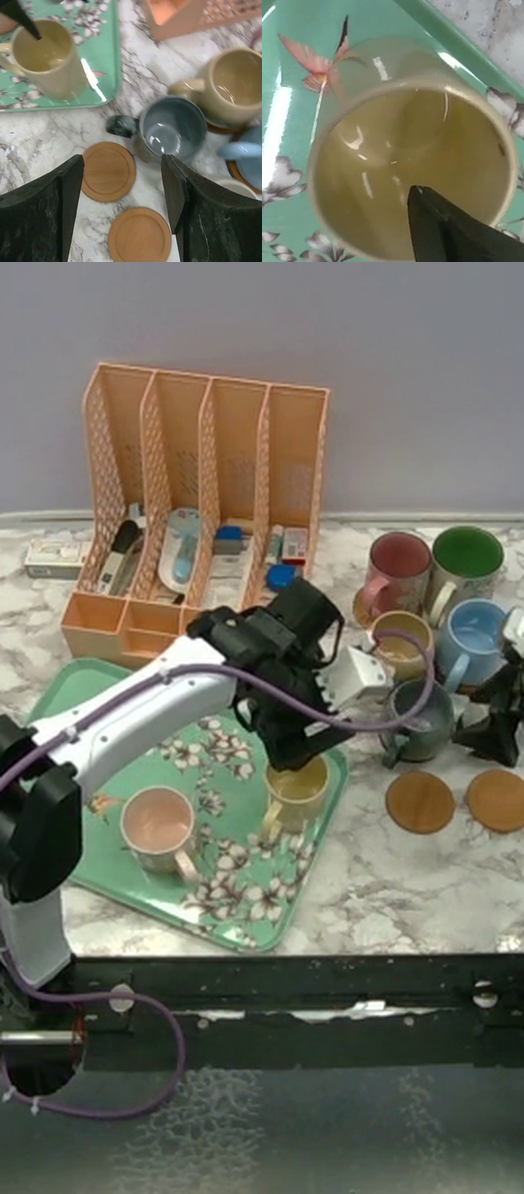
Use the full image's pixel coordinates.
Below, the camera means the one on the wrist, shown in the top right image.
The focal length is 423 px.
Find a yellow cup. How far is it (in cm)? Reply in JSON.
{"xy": [410, 159], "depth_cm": 23.5}
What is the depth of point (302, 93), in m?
0.25
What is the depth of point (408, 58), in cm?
18.4
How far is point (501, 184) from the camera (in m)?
0.16
